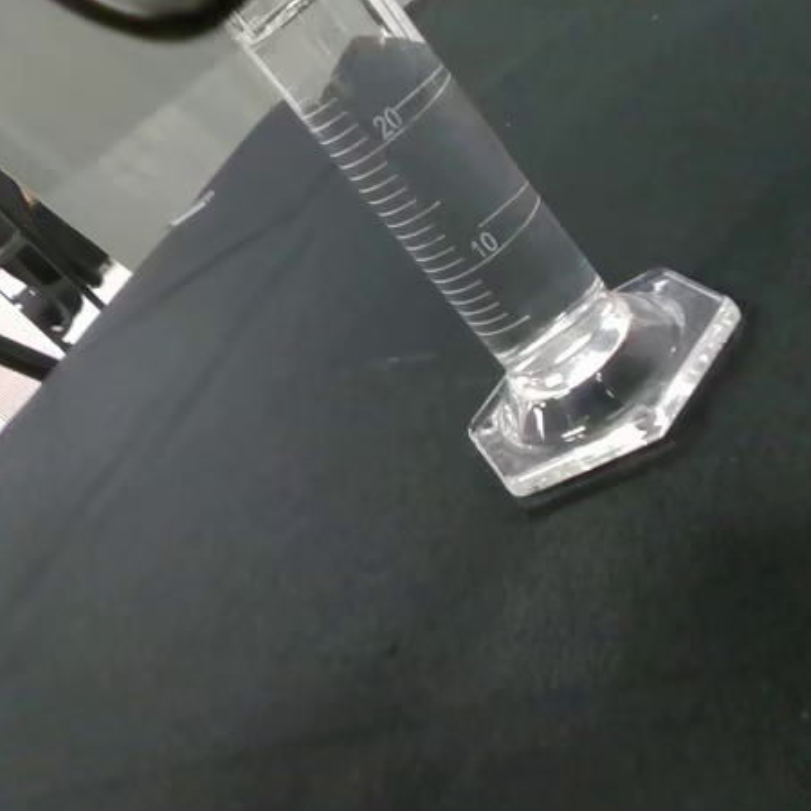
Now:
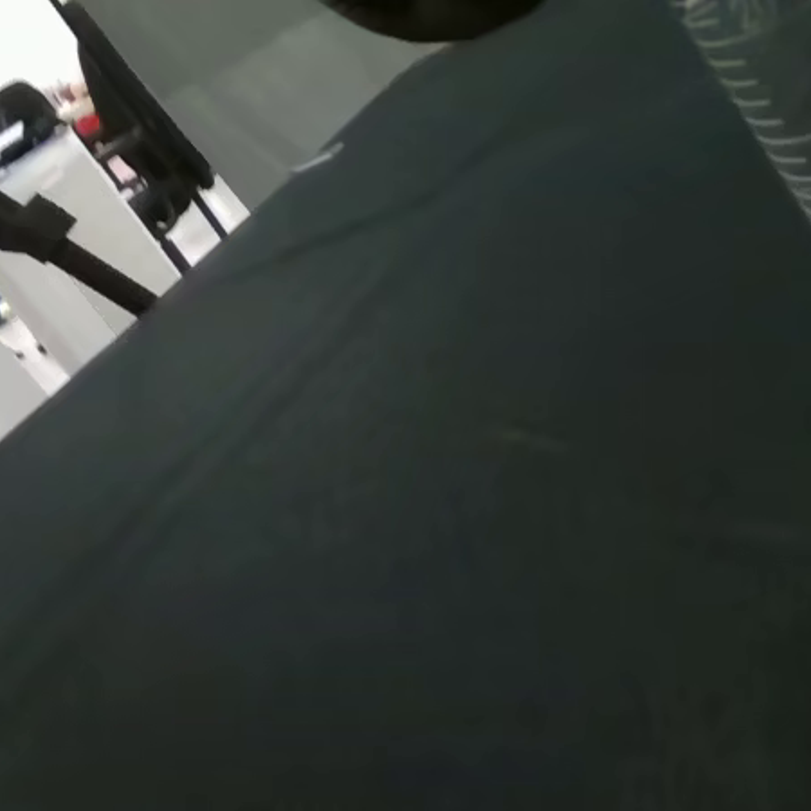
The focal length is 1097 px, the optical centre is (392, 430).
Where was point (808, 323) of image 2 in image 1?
[611, 217]
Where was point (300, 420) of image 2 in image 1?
[205, 413]
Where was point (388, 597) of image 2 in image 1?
[299, 516]
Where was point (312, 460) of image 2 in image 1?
[221, 439]
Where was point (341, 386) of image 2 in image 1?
[238, 376]
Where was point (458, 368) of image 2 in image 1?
[337, 332]
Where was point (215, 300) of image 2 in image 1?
[114, 345]
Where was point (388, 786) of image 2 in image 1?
[316, 644]
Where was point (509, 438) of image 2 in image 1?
[385, 371]
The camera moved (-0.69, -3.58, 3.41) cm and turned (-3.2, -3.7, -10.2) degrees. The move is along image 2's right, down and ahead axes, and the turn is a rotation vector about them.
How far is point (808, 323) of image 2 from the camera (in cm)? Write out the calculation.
Same point in image 1: (611, 217)
Lens distortion: small
With the camera's turn undone = (611, 217) rotated by (3.2, 3.7, 10.2) degrees = (729, 199)
Parallax in y = 199 - 323 = -124 px
Pixels from centre = 199 - 430 = -231 px
Depth = (focal length · move down - pixels from centre · move ahead) / parallax = (1097 · (-3.58) - (-231) · 3.41) / (-124) = (-3927.26 - (-787.71)) / (-124) = -3139.55 / (-124) = 25.3 cm
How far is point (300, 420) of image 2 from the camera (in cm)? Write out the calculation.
Same point in image 1: (205, 413)
Lens distortion: small
With the camera's turn undone = (205, 413) rotated by (3.2, 3.7, 10.2) degrees = (288, 326)
Parallax in y = 326 - 420 = -94 px
Pixels from centre = 326 - 430 = -104 px
Depth = (focal length · move down - pixels from centre · move ahead) / parallax = (1097 · (-3.58) - (-104) · 3.41) / (-94) = (-3927.26 - (-354.64)) / (-94) = -3572.62 / (-94) = 38.0 cm
